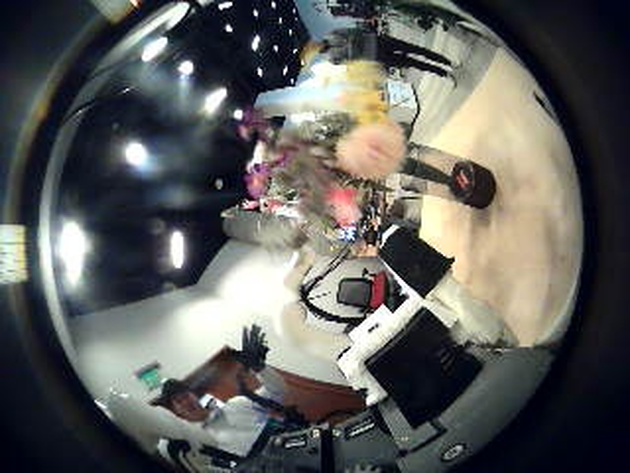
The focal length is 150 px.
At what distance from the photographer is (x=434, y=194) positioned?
287 mm

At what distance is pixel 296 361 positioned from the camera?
1.328m

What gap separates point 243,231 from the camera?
2.915m

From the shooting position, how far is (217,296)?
2061mm

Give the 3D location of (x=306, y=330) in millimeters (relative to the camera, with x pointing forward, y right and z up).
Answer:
(410, -15, -300)

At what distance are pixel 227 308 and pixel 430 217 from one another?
8.293 feet

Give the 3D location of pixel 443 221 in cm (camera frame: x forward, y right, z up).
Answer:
(44.4, 50.6, 4.3)

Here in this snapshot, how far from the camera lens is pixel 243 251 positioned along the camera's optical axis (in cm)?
291.5

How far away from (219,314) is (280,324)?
79.59 inches

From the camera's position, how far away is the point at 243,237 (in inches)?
116.65

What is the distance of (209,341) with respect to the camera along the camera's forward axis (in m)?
1.285

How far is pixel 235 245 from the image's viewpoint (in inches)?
120.79

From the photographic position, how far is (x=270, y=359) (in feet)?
4.308

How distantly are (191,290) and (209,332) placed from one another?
102.9 centimetres

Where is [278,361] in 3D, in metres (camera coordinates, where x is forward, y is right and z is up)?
(1.305, -0.359, -1.431)
